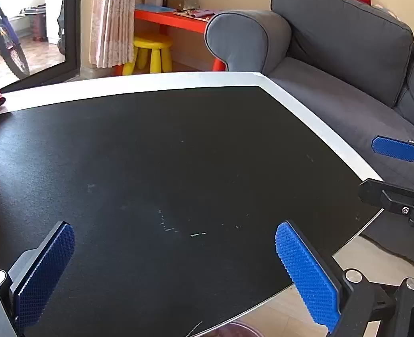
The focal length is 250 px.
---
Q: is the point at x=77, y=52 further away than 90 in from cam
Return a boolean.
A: False
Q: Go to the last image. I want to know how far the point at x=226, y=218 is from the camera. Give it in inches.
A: Approximately 11.8 in
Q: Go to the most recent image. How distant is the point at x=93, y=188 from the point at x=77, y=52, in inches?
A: Approximately 56.2 in
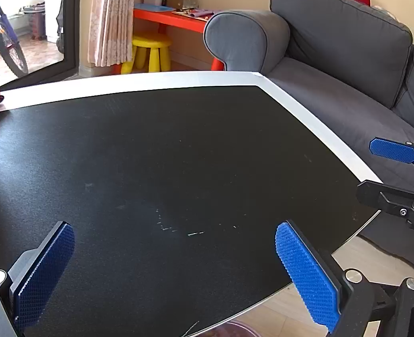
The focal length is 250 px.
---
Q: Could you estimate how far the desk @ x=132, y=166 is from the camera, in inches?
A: Approximately 12.9 in
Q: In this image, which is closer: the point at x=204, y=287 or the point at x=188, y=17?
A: The point at x=204, y=287
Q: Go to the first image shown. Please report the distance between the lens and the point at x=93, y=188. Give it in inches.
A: Approximately 11.3 in
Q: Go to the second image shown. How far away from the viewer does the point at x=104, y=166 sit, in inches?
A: Approximately 12.4 in
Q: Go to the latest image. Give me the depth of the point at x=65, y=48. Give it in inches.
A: Approximately 47.6 in
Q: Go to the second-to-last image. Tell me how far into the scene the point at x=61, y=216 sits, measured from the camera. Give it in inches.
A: Approximately 9.6 in
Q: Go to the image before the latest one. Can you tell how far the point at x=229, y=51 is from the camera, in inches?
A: Approximately 29.6 in
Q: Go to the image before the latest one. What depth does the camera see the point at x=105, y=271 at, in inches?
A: Approximately 8.5 in
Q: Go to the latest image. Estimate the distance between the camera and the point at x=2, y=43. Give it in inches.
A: Approximately 35.9 in
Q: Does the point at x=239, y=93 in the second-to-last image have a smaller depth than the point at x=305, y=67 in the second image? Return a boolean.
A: True
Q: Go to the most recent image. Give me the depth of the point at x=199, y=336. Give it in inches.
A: Approximately 20.6 in
